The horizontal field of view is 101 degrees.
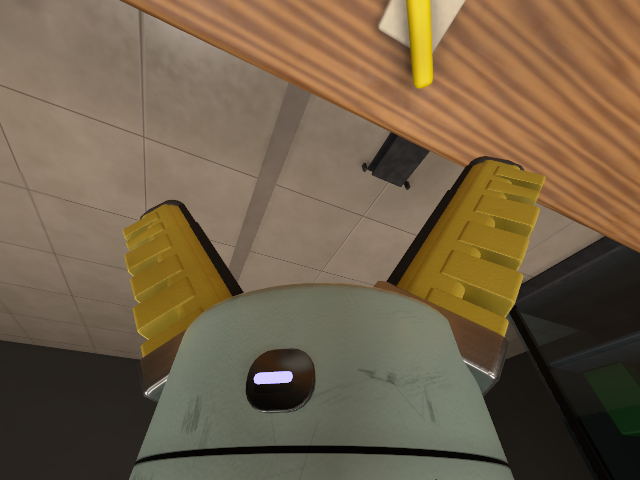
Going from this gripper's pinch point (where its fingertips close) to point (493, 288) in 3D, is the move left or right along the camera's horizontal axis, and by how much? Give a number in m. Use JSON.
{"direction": "right", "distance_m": 0.038}

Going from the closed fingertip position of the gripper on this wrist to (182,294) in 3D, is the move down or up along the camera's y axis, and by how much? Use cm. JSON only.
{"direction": "down", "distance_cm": 2.9}

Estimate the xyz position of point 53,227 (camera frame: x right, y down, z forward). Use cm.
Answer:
(-169.2, -7.9, 169.0)

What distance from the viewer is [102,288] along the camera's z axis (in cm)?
218.8

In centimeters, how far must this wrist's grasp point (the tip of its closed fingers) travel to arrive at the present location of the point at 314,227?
156.5

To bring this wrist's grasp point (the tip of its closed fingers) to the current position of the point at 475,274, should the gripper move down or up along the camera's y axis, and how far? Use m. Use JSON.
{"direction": "down", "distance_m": 0.022}

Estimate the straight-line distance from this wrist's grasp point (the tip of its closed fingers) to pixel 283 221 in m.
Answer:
1.547

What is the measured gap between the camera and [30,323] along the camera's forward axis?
2.642 meters

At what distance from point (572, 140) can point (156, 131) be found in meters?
1.461

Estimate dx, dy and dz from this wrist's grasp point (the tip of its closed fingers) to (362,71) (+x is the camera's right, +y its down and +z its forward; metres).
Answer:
(0.051, -0.191, 0.205)

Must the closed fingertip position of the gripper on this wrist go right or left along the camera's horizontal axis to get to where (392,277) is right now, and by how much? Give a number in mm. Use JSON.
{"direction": "right", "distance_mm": 18}

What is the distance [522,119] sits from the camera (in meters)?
0.363

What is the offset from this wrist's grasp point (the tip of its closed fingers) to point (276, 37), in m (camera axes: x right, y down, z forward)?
(-0.050, -0.214, 0.182)

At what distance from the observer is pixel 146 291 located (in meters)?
0.076

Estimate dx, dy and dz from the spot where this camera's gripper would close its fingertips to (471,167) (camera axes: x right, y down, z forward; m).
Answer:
(0.054, -0.013, -0.021)

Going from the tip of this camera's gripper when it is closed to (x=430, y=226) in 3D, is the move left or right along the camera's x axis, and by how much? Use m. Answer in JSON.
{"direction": "right", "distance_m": 0.032}

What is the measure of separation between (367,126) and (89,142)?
1329 mm

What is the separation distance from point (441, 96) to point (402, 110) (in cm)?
4.9

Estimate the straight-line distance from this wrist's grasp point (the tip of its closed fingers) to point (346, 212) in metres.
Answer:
1.489

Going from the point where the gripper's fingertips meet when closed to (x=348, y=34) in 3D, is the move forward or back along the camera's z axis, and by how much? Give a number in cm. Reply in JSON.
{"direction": "forward", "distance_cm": 18.0}
